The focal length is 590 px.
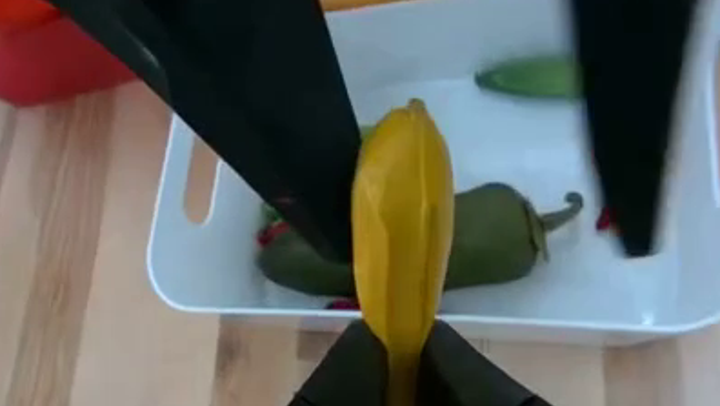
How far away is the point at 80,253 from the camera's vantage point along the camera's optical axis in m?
0.337

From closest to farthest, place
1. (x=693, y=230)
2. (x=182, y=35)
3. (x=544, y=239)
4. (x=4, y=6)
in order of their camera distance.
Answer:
(x=182, y=35) < (x=693, y=230) < (x=544, y=239) < (x=4, y=6)

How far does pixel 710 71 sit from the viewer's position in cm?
20.0

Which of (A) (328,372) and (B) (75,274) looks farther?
(B) (75,274)

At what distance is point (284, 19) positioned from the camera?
0.091 meters

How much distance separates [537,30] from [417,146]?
7.41 inches

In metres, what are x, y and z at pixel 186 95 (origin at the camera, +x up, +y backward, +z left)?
(0.015, -0.085, 0.025)

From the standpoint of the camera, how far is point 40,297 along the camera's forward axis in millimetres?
335

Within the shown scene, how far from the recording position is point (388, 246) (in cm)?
8.7

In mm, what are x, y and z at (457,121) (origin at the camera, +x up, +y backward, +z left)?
(38, -284, -46)

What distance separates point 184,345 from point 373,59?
168mm

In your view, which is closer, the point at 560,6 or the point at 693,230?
the point at 693,230

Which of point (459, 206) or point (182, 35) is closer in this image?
point (182, 35)

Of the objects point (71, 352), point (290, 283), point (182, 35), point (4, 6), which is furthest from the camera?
point (71, 352)

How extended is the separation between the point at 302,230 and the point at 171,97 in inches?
1.15

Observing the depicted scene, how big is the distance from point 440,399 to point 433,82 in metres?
0.222

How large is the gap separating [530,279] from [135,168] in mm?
233

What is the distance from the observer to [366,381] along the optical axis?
7.8 centimetres

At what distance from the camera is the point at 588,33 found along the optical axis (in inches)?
2.27

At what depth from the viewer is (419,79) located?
0.288 m

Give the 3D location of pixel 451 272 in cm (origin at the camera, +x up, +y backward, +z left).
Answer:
(-2.7, -23.1, -3.6)

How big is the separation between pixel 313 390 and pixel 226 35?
4.9cm

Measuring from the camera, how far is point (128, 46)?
0.083 meters
